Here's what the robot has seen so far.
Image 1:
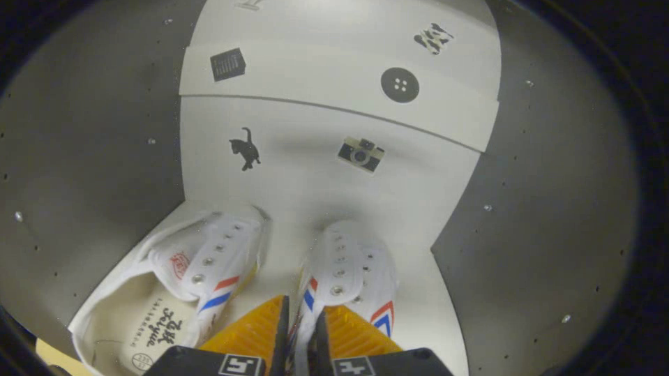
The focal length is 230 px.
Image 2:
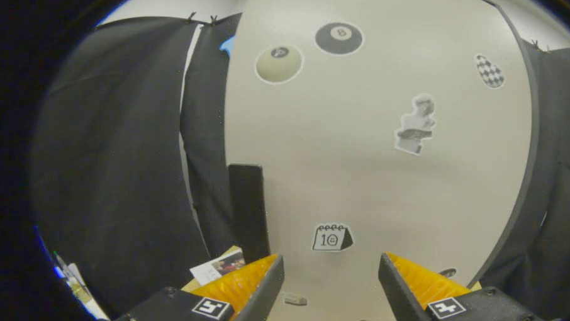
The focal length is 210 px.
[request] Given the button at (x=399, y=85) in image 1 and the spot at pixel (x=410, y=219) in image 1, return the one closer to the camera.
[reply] The button at (x=399, y=85) in image 1
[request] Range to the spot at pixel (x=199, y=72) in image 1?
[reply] 19.1 centimeters
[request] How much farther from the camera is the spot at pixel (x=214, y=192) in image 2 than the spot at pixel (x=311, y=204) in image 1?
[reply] 73.7 centimeters
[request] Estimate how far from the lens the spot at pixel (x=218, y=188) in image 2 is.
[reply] 98.7 centimeters
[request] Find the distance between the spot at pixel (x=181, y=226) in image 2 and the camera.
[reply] 99.4 centimeters
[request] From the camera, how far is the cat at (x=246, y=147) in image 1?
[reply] 23.5 centimeters
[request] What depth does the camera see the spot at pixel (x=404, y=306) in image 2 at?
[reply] 6.8 centimeters
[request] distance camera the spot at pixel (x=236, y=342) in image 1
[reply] 7.3 centimeters
